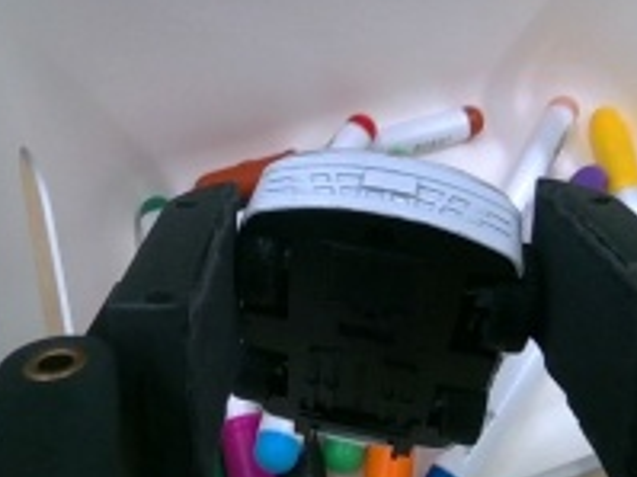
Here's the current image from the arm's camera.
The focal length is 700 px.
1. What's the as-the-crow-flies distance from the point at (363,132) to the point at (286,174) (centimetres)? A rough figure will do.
21 centimetres
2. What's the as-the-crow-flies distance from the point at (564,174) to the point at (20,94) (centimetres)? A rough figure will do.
22 centimetres
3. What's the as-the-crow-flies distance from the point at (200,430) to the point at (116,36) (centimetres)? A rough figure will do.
18 centimetres
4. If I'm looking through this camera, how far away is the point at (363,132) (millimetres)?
300 millimetres
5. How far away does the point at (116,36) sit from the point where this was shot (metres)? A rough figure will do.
0.23 metres
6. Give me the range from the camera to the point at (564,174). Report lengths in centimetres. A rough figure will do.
31 centimetres
